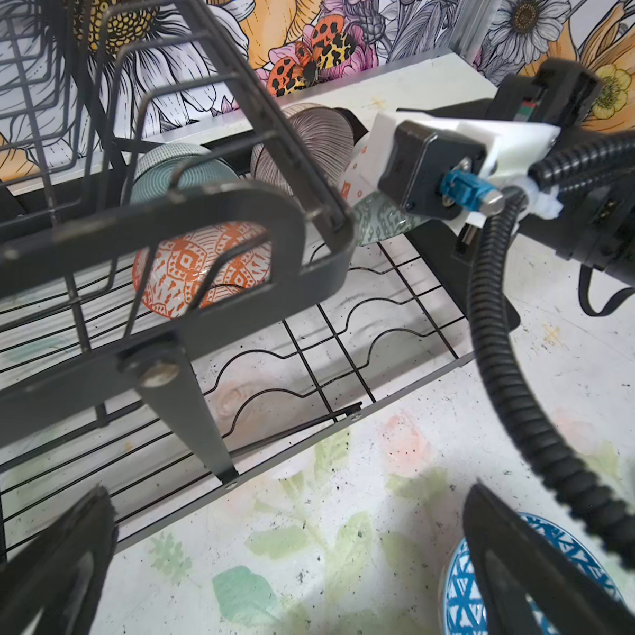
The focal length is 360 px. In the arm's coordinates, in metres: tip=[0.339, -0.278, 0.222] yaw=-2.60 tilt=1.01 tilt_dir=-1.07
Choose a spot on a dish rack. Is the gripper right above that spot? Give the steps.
Dish rack: at (71, 393)
Spot straight below the gripper: (271, 527)
Offset right in the image ≈ -0.044 m
Offset up in the image ≈ 0.017 m
Image right, in the arm's axes = (cos(yaw), sin(yaw)) = (cos(-2.60), sin(-2.60)) = (-0.857, -0.516)
Image up, in the arm's axes = (-sin(yaw), cos(yaw)) = (0.516, -0.857)
Move = offset right × image right + offset up × image up = -0.044 × (-0.857, -0.516) + 0.017 × (0.516, -0.857) = (0.046, 0.008) m
Target = tip + move = (0.339, -0.278) + (0.046, 0.008) = (0.385, -0.270) m
Length of the move = √(0.046² + 0.008²) = 0.047 m
Lined up (within 0.02 m)? 0.047 ≥ 0.02, so no
